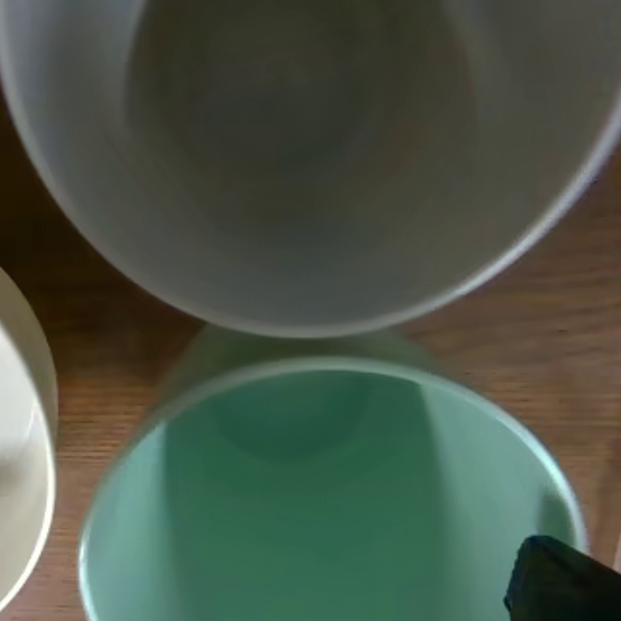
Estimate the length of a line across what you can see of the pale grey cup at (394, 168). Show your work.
Physical size ≈ 6.8 cm
Endpoints: (35, 168), (598, 168)
Size in the image = 598 - 35 = 563 px
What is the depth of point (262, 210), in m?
0.162
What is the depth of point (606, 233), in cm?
16.0
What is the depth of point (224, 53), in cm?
14.9
